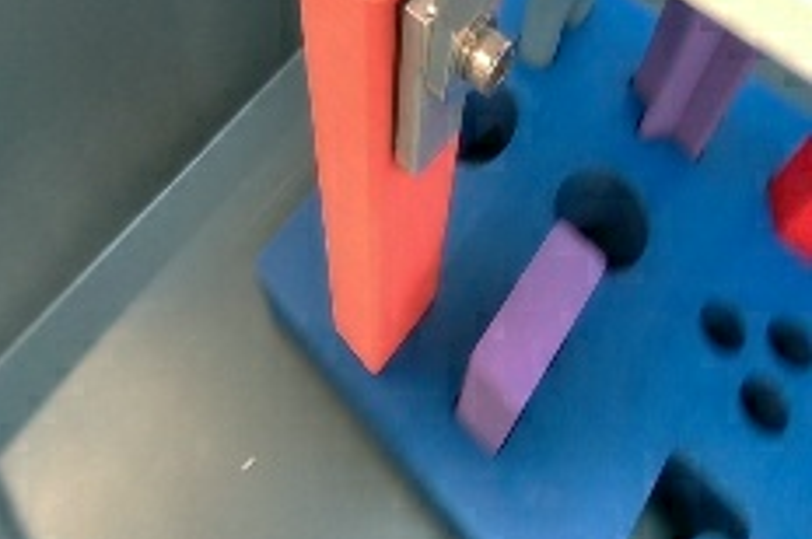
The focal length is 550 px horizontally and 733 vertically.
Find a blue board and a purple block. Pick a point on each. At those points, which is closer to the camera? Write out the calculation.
Blue board: pixel (610, 491), depth ~ 20.7 cm
Purple block: pixel (533, 323), depth ~ 18.2 cm
Compare the depths: 18.2 < 20.7
Answer: purple block
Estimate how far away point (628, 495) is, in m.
0.206
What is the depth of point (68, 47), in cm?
27.0
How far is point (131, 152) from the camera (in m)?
0.312
